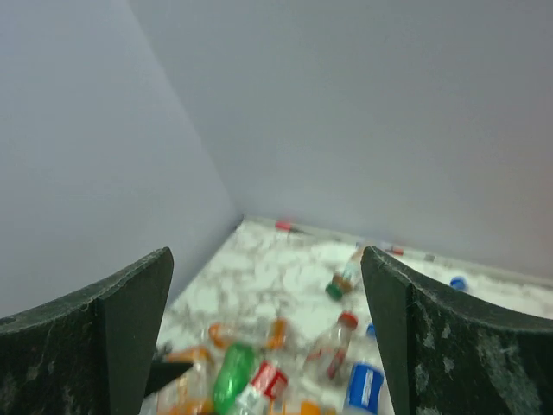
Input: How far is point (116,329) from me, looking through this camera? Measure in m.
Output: That's 0.099 meters.
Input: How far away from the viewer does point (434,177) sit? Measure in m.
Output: Roughly 0.657 meters from the viewpoint.
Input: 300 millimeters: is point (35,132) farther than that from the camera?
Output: yes
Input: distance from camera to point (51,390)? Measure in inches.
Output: I'd say 2.8 inches.
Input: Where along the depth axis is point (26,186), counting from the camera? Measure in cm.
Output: Its depth is about 64.9 centimeters.
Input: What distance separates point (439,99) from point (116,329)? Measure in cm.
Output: That's roughly 59.3 centimeters.
